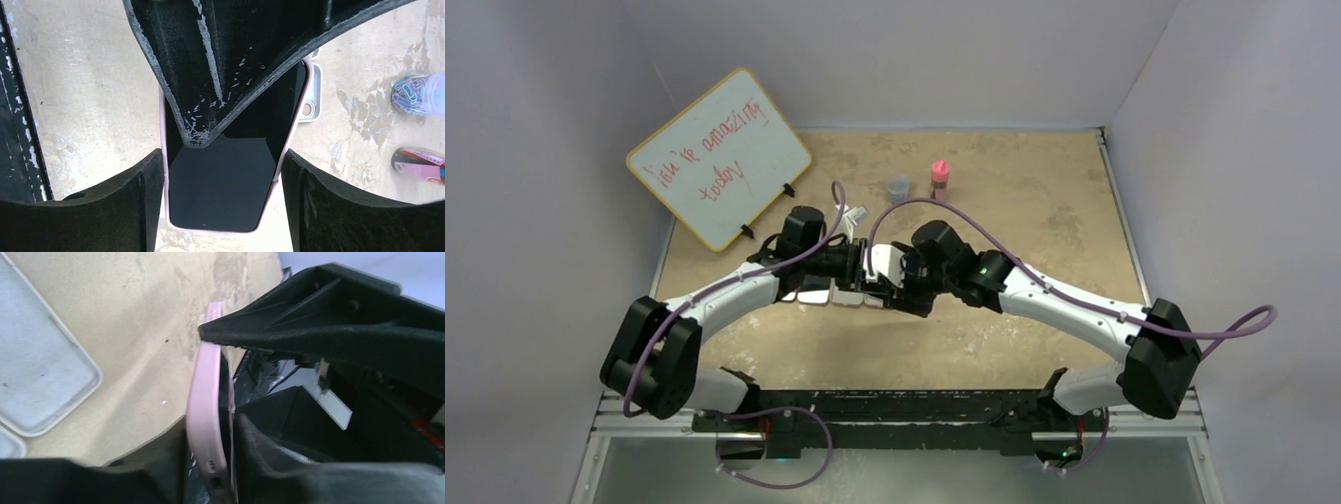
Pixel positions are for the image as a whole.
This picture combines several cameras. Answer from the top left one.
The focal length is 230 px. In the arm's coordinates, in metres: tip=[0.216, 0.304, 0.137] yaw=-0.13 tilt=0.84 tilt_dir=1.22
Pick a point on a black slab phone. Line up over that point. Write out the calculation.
Black slab phone: at (220, 194)
Where the gripper would land: (224, 153)
Offset right in the picture ≈ -0.002 m
Offset up in the picture ≈ -0.029 m
Picture right, in the arm's axes = (cos(yaw), sin(yaw)) = (cos(-0.13), sin(-0.13)) = (0.992, -0.130)
Picture up, in the arm's axes = (-sin(yaw), cos(yaw)) = (0.130, 0.992)
Move = offset right * picture right + offset up * picture up = -0.002 * (0.992, -0.130) + (-0.029) * (0.130, 0.992) = (-0.006, -0.029) m
Target = tip + move = (0.216, 0.304) + (-0.006, -0.029) = (0.210, 0.275) m
Length of the move = sqrt((-0.006)^2 + (-0.029)^2) = 0.030 m
Lined up already (within 0.02 m)? 0.030 >= 0.02, so no
